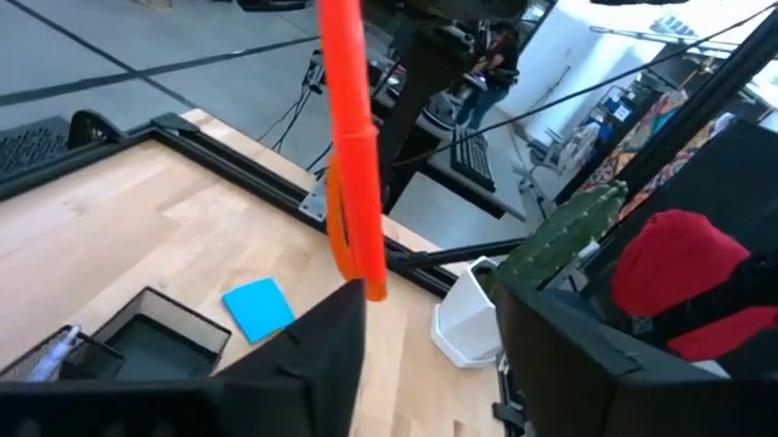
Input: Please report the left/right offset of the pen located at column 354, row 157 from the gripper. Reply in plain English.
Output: Taken left-right from the claw, the pen located at column 354, row 157 is located 2.0 centimeters left.
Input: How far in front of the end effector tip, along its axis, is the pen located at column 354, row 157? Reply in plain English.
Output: The axial distance from the jaws to the pen located at column 354, row 157 is 0.9 centimeters.
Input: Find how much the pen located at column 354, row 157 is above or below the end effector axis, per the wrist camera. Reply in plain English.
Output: The tool-frame vertical offset from the gripper line to the pen located at column 354, row 157 comes out to 3.6 centimeters up.
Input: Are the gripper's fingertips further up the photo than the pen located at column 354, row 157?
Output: No.
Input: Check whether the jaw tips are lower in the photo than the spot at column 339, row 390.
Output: No.
